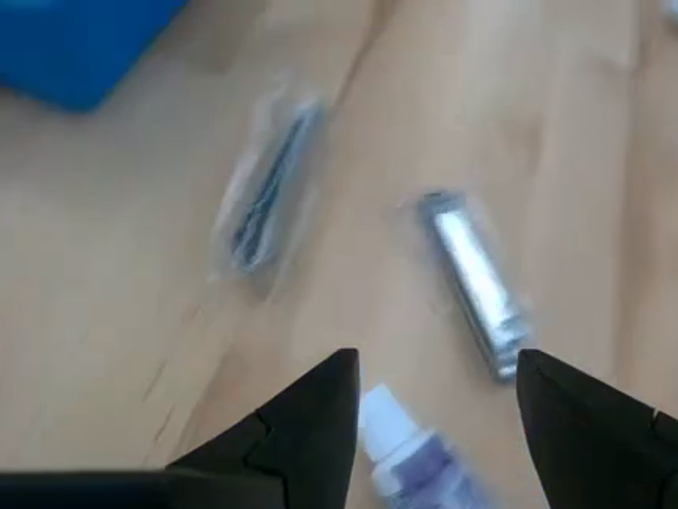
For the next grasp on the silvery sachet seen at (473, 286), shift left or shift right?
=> right
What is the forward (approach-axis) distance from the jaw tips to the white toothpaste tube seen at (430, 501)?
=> 1.5 centimetres
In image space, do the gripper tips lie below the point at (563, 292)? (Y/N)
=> Y
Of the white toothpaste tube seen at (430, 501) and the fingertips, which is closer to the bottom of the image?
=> the white toothpaste tube seen at (430, 501)
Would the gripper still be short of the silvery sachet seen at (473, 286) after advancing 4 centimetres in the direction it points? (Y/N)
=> Y
